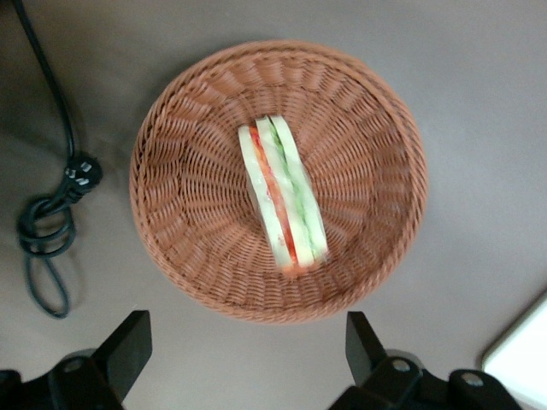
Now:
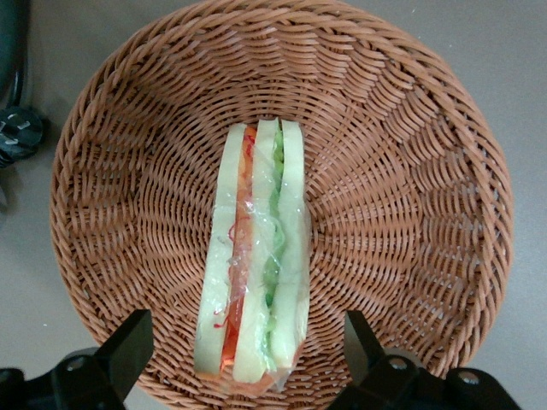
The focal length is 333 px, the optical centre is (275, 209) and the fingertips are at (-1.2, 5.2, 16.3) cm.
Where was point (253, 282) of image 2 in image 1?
[293, 216]
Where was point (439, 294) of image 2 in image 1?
[394, 197]
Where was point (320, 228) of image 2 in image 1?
[312, 178]
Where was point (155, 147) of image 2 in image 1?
[186, 156]
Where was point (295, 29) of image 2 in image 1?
[267, 62]
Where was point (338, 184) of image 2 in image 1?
[316, 147]
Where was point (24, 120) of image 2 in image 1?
[87, 164]
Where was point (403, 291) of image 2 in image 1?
[374, 203]
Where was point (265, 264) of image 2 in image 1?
[295, 204]
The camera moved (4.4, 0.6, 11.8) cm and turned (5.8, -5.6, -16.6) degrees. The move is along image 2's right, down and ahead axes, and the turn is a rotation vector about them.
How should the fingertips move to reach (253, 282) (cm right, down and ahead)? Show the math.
In image 1: (293, 216)
Lens distortion: small
With the camera's turn undone = (293, 216) rotated by (-5.8, 5.6, 16.6) degrees = (318, 259)
Parallax in x = 318 − 253 = 65 px
Pixels from centre = 318 − 275 = 43 px
Depth = (focal length × move right − pixels from centre × move ahead) ÷ parallax = (333 × 4.4 − 43 × 11.8) ÷ 65 = (1465.2 − 507.4) ÷ 65 = 957.8 ÷ 65 = 14.7 cm
Right of the camera = (x − centre x) × depth ÷ focal length = (253 − 275) × 14.7 ÷ 333 = -1.0 cm
Down from the camera = (y − centre y) × depth ÷ focal length = (282 − 209) × 14.7 ÷ 333 = 3.2 cm
From the fingertips = (right, down, depth) − fingertips = (-1.0, 3.2, 14.7) − (-1.2, 5.2, 16.3) = (0.2, -2.0, -1.6) cm
Would the fingertips close on that exact spot? no
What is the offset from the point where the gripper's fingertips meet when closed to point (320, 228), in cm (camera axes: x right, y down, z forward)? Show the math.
In image 1: (312, 178)
Lens distortion: small
With the camera's turn undone = (312, 178) rotated by (-5.8, 5.6, 16.6) degrees = (347, 228)
Parallax in x = 347 − 320 = 27 px
Pixels from centre = 347 − 275 = 72 px
Depth = (focal length × move right − pixels from centre × move ahead) ÷ parallax = (333 × 4.4 − 72 × 11.8) ÷ 27 = (1465.2 − 849.6) ÷ 27 = 615.6 ÷ 27 = 22.8 cm
Right of the camera = (x − centre x) × depth ÷ focal length = (320 − 275) × 22.8 ÷ 333 = 3.1 cm
Down from the camera = (y − centre y) × depth ÷ focal length = (228 − 209) × 22.8 ÷ 333 = 1.3 cm
From the fingertips = (right, down, depth) − fingertips = (3.1, 1.3, 22.8) − (-1.2, 5.2, 16.3) = (4.3, -3.9, 6.5) cm
Would the fingertips close on that exact spot? no
